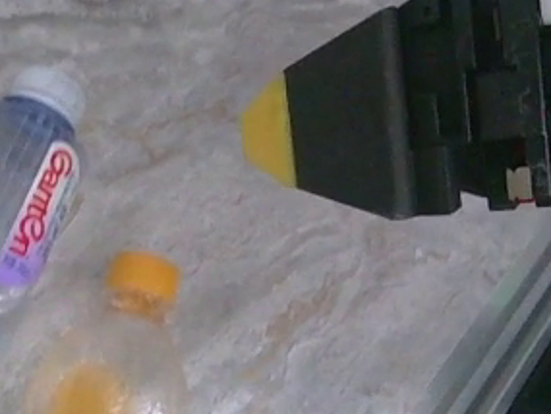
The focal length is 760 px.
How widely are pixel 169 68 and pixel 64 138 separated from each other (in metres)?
0.108

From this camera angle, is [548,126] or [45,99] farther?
[45,99]

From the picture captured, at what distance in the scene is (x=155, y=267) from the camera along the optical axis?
313mm

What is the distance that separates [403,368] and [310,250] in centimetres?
8.4

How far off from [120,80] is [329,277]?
0.496 feet

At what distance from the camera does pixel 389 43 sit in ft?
0.707

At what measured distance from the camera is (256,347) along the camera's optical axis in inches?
14.86

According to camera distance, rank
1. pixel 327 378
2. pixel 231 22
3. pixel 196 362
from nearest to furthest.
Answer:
pixel 196 362 → pixel 327 378 → pixel 231 22

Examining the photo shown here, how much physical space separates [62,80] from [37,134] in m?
0.034

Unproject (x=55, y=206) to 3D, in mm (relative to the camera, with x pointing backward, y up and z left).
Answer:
(-295, 0, 87)

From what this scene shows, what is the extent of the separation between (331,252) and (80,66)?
0.164 metres

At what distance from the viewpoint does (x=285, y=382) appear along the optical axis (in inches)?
14.98

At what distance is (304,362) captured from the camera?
38.9 cm

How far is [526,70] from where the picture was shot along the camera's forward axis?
0.211 metres

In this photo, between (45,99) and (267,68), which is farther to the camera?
(267,68)

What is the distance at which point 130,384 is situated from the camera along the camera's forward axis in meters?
0.305

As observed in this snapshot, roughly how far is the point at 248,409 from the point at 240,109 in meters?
0.158

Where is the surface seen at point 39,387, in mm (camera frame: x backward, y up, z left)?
(-319, -77, 101)

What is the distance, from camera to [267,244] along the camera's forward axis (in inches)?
15.67

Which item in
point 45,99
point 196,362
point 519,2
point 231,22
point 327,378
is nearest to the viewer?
point 519,2

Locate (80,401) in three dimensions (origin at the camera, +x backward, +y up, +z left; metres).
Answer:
(-0.292, -0.075, 0.076)

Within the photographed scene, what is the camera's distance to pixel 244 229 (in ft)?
1.290

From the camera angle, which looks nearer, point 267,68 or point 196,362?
point 196,362
